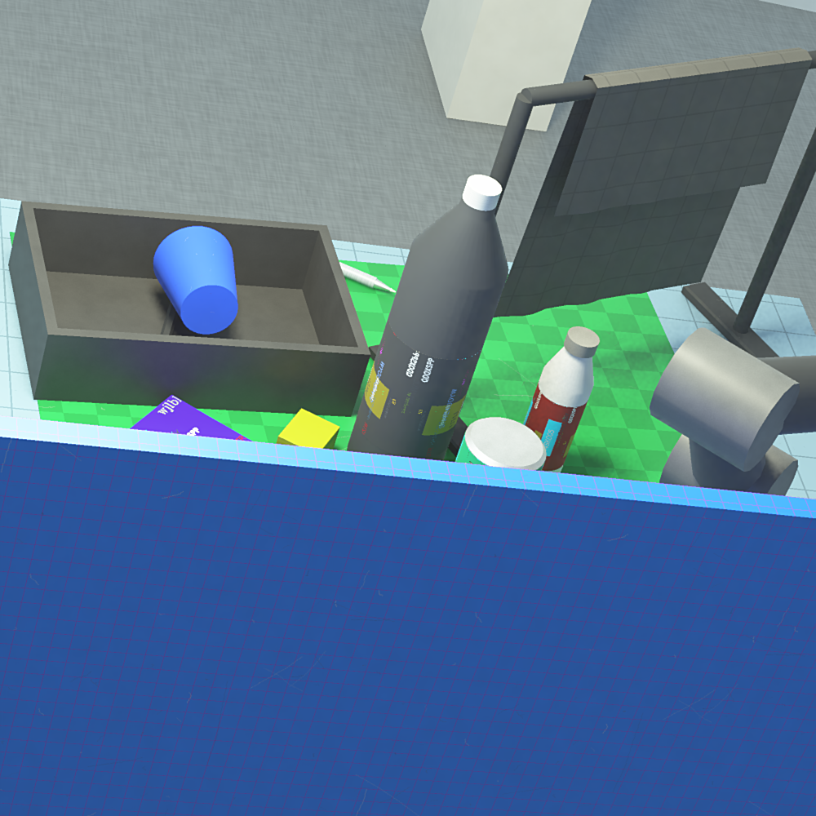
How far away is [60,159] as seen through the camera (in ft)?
12.963

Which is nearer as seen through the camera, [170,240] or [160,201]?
[170,240]

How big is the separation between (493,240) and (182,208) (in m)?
1.714

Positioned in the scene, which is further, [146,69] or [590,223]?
[146,69]

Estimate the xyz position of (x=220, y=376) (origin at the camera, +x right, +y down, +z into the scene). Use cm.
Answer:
(-17.0, -2.9, 241.1)

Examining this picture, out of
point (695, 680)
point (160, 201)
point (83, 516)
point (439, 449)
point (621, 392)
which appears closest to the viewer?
point (83, 516)

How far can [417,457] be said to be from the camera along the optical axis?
2389 millimetres

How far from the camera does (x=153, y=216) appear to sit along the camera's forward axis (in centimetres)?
251.6

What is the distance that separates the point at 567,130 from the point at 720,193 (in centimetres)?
25.6

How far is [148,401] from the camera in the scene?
241.0 cm

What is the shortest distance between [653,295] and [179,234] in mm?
551

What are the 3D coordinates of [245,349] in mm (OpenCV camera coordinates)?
(-147, -53, 2397)

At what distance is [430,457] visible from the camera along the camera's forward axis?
94.34 inches

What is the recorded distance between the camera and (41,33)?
4.211 meters

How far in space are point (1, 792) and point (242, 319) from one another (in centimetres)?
81.2

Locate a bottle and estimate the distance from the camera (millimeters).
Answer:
(435, 331), 2302 millimeters

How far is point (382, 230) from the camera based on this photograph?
13.209 ft

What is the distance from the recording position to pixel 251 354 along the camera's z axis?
240.2 centimetres
